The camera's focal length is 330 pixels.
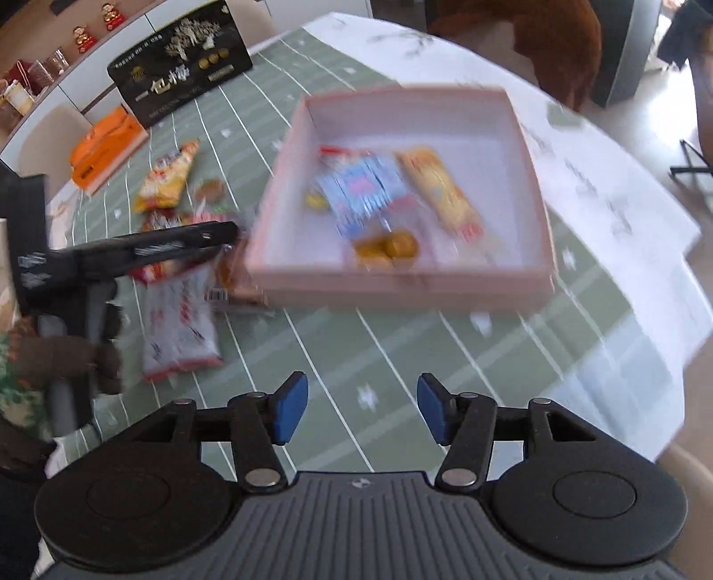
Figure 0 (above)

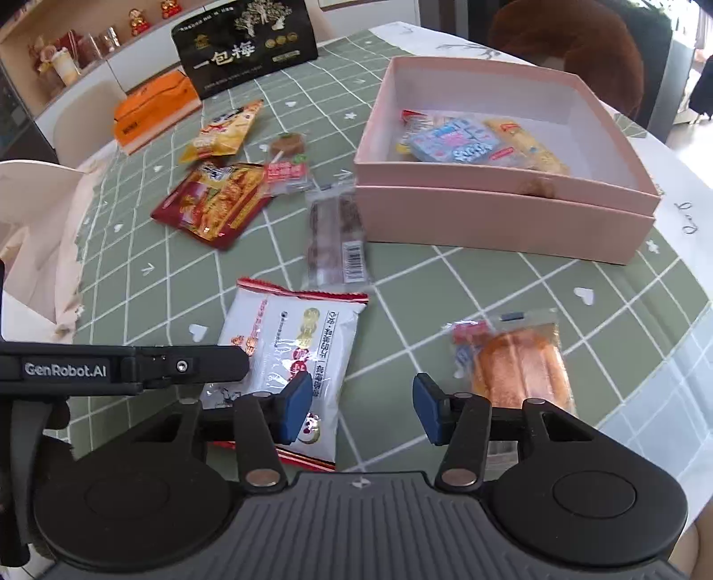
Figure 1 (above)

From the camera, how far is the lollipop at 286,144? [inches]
approximately 11.8 inches
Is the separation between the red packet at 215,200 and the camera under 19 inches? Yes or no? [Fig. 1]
yes
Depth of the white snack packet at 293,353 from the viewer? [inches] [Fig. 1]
approximately 7.1 inches
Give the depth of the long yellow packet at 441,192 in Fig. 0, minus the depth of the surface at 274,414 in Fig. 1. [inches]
6.5 inches
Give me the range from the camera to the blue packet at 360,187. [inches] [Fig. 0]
approximately 10.5 inches
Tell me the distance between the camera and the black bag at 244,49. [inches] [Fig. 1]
approximately 16.8 inches
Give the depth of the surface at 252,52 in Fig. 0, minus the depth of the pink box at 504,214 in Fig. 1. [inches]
12.4 inches
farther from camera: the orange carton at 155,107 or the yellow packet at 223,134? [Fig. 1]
the orange carton
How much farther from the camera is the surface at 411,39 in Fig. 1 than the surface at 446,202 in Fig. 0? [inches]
8.2 inches
